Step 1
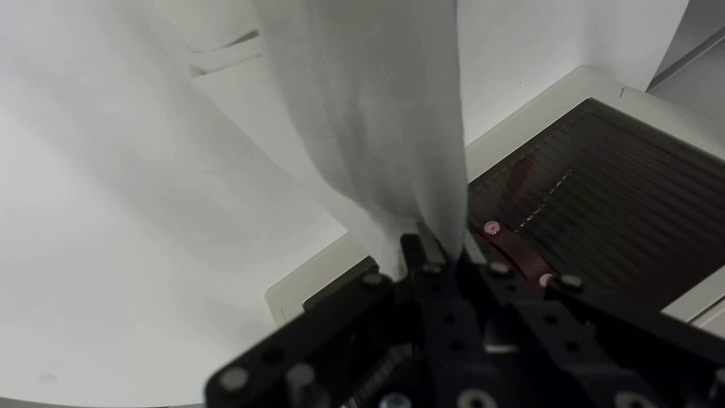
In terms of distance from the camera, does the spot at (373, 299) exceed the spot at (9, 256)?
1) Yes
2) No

2

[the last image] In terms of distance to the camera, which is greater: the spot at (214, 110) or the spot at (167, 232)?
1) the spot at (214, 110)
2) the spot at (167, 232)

2

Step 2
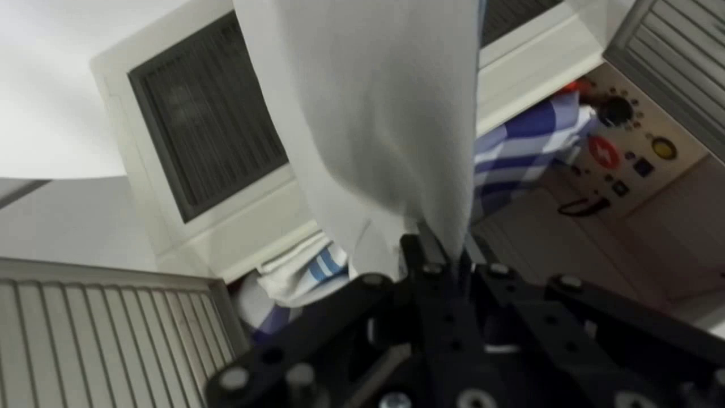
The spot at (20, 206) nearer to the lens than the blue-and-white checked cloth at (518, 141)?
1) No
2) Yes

1

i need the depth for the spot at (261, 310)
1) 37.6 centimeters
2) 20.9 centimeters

1

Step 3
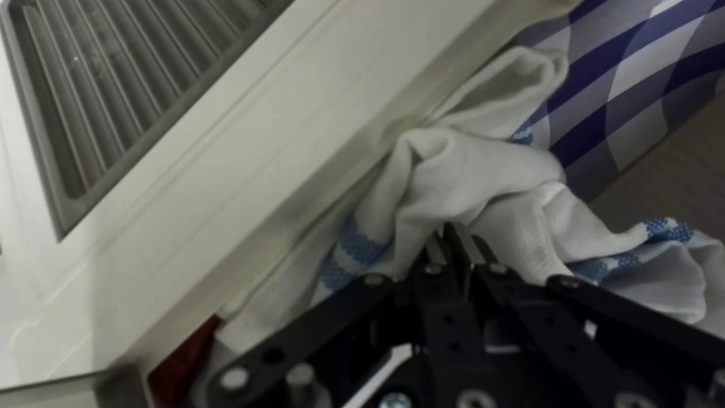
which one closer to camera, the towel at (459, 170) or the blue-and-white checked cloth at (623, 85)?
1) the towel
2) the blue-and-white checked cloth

1

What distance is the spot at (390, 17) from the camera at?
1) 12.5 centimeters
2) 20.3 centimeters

1

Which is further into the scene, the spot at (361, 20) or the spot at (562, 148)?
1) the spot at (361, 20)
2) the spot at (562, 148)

2

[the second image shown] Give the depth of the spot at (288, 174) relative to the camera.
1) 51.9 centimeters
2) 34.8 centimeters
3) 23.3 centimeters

2

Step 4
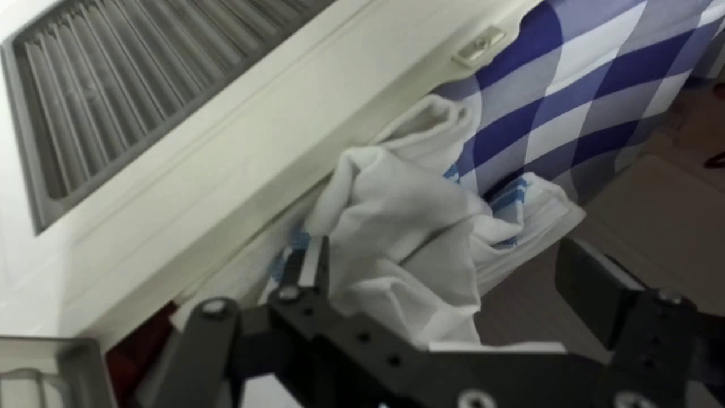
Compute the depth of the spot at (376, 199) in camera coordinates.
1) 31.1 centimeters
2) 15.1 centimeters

2

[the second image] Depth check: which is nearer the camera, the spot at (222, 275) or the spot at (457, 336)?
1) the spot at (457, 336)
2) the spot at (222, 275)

1

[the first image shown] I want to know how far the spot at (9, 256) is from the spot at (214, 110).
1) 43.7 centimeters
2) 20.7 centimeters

2

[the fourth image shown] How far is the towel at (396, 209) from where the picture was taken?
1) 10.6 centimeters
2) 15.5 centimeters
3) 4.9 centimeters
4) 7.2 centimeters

2

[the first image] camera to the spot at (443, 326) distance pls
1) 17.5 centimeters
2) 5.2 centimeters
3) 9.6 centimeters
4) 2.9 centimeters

3

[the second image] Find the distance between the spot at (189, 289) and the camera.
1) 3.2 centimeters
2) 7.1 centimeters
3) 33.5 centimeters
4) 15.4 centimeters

3

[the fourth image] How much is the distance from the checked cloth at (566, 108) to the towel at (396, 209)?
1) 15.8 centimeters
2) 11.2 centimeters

1

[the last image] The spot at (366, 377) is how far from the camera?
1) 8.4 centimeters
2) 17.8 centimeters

1

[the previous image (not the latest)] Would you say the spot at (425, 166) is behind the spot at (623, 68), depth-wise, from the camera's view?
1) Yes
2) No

2

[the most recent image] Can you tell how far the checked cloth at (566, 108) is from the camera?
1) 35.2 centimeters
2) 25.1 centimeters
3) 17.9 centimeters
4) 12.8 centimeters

2

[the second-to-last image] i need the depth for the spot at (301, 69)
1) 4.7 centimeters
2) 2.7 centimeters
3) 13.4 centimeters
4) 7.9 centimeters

3

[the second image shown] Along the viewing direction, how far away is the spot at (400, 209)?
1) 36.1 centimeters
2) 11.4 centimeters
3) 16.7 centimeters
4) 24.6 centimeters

3

